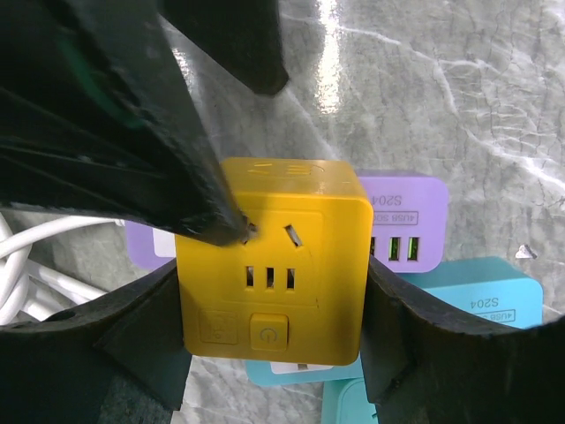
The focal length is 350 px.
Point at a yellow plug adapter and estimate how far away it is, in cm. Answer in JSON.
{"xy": [275, 296], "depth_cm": 10.7}
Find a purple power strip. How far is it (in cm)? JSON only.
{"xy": [409, 200], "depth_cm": 16.7}
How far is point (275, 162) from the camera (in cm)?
14.1
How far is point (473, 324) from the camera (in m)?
0.068
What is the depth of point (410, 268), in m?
0.174
